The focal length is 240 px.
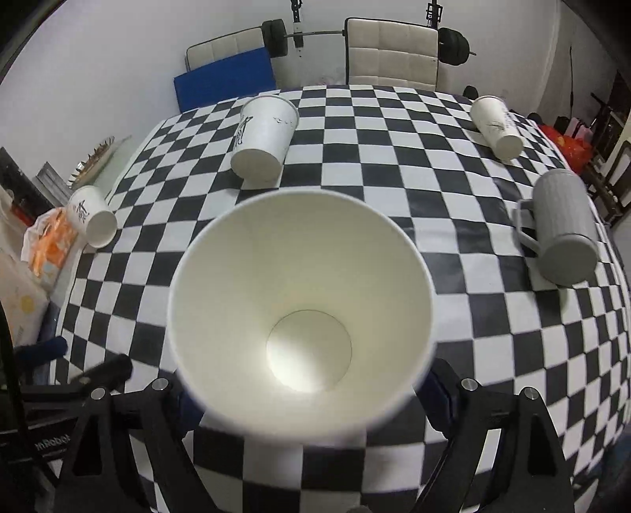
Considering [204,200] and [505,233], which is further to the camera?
[204,200]

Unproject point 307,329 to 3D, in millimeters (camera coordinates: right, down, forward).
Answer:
(-5, 43, 164)

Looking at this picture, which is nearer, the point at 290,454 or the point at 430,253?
the point at 290,454

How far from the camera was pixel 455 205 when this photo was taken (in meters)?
0.218

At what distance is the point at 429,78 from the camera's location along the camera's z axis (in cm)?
72.6

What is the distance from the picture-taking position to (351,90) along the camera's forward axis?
1.170 ft

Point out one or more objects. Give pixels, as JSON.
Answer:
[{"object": "grey mug", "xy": [563, 229]}]

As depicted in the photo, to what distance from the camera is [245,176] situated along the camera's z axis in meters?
0.238

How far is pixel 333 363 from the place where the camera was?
0.154m

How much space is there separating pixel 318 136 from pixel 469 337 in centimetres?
28.6

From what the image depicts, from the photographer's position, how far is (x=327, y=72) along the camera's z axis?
1551 mm

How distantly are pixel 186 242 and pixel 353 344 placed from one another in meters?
0.189

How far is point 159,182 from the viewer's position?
283 mm

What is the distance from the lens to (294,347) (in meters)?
0.160

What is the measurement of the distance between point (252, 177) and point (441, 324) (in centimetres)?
22.7

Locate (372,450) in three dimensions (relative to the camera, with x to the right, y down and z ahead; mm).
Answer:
(40, 128, 131)

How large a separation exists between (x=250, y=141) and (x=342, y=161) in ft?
0.349

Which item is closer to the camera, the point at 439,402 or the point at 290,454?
the point at 439,402
